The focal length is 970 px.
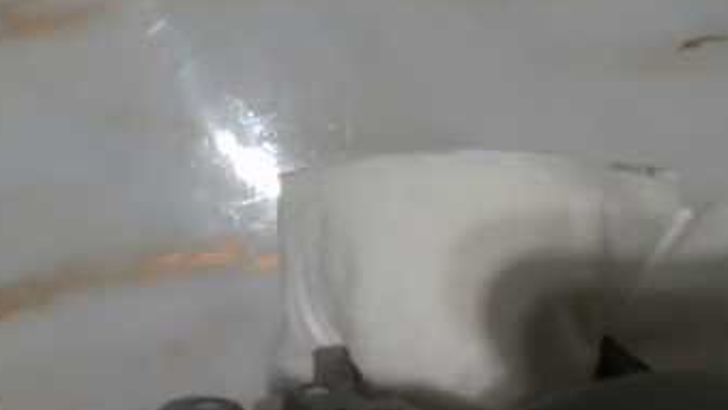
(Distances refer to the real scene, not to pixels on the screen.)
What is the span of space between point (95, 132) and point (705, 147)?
0.204 meters

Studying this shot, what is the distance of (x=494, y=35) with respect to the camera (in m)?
0.329

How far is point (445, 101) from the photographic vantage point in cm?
32.8

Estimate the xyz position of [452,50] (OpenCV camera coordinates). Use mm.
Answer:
(30, -52, 328)

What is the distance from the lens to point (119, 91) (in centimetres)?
32.7

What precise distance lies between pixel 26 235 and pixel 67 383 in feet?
0.170

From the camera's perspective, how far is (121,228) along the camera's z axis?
0.326m

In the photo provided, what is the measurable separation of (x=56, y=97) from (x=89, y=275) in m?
0.062

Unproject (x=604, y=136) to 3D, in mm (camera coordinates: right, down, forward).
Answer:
(80, -23, 328)

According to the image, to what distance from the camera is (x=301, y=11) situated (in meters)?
0.328

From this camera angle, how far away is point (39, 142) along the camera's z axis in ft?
1.073

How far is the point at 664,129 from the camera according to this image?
1.076ft

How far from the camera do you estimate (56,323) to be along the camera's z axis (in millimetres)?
325

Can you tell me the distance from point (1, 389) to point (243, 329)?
8.4cm

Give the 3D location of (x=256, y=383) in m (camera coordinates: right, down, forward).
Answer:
(-0.036, 0.059, 0.324)

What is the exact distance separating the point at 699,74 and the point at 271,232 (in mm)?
152

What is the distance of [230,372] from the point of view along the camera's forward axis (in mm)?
325
